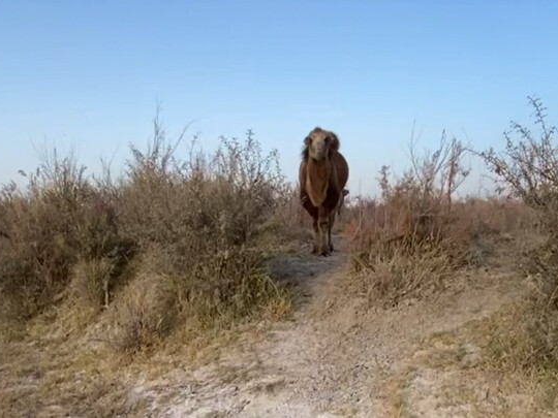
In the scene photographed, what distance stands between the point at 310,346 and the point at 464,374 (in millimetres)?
1684

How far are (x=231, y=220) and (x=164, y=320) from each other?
1450mm

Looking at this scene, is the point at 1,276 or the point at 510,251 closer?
the point at 510,251

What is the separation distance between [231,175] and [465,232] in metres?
3.11

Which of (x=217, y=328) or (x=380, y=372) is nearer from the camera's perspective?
(x=380, y=372)

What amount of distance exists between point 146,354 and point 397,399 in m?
3.01

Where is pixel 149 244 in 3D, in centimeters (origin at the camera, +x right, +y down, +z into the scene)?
(-173, 47, 742)

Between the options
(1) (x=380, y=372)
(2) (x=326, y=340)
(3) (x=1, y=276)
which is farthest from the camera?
(3) (x=1, y=276)

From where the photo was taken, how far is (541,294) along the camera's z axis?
4649mm

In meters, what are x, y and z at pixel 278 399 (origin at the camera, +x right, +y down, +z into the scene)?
(0.00, 1.63, 4.75)

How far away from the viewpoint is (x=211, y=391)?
5153 mm

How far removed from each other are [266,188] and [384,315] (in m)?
2.50

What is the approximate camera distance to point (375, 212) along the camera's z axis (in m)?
7.18

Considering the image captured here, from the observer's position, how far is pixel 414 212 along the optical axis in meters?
6.81

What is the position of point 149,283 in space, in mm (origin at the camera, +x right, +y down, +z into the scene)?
(-1783, 1022, 7635)

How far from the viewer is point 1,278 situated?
8.75m

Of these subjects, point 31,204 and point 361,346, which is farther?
point 31,204

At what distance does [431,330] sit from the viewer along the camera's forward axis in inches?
214

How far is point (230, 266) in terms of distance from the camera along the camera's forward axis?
6.79m

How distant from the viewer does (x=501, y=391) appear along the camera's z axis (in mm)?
4119

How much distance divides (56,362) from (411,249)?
14.7 ft

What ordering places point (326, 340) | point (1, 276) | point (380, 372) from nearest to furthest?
point (380, 372) < point (326, 340) < point (1, 276)

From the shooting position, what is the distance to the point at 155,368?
5805mm
